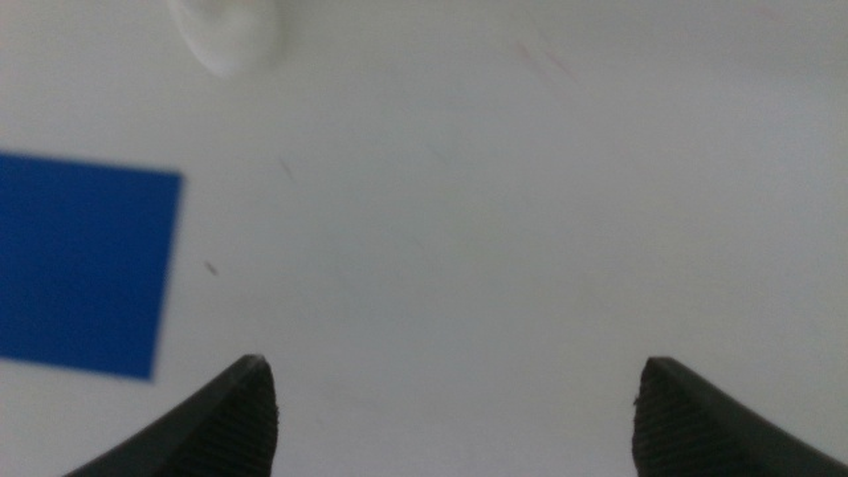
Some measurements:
**Quick sanity check: is the shoe at pixel column 228, row 31 closer than 11 centimetres to the end effector tips?**
no

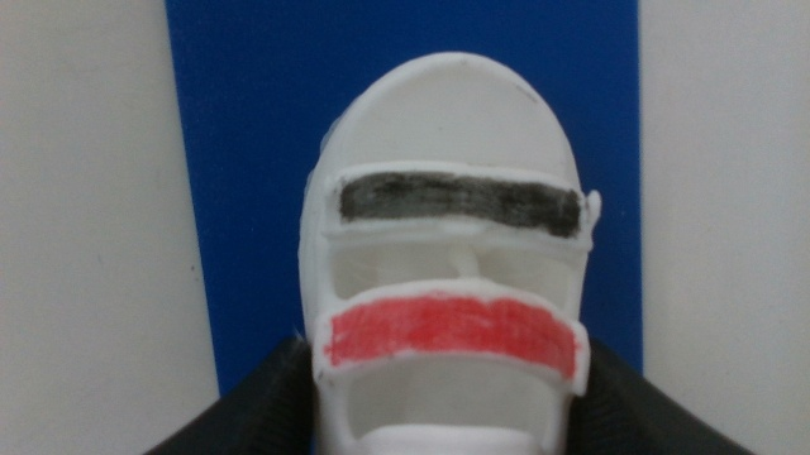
**Quick sanity check: is the shoe at pixel column 449, row 267 closer than 2 centimetres to the end effector tips?**
no

